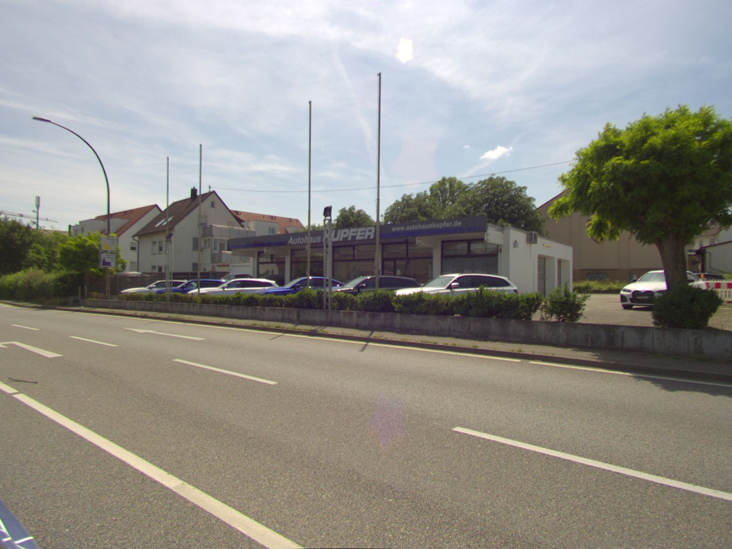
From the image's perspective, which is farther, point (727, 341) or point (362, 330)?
point (362, 330)

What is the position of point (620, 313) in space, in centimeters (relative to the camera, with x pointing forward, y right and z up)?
(1599, 869, -129)

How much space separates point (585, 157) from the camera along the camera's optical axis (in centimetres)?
910

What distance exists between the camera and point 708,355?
24.6 feet

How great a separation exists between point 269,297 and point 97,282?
760 inches

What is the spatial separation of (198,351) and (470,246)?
17.6 metres

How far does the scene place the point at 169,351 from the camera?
31.4 ft

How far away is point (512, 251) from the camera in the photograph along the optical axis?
908 inches

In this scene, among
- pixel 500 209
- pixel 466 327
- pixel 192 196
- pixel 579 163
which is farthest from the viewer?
pixel 192 196

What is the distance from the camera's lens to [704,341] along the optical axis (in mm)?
7548

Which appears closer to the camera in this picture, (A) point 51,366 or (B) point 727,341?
(B) point 727,341

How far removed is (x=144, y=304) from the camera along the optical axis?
69.7 feet

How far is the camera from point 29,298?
113 ft

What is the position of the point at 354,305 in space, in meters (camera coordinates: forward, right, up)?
(13.09, -0.32, -0.87)

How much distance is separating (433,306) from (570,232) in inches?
1835

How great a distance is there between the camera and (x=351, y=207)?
60.6 m

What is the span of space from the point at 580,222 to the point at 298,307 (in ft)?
150

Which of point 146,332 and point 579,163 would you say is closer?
point 579,163

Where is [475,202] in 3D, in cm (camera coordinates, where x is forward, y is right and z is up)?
(4689, 1110, 709)

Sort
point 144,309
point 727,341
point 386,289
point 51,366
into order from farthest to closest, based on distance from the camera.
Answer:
1. point 144,309
2. point 386,289
3. point 51,366
4. point 727,341

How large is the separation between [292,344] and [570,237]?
48712 mm

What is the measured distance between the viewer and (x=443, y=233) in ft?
73.9

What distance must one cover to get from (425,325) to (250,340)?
4.33m
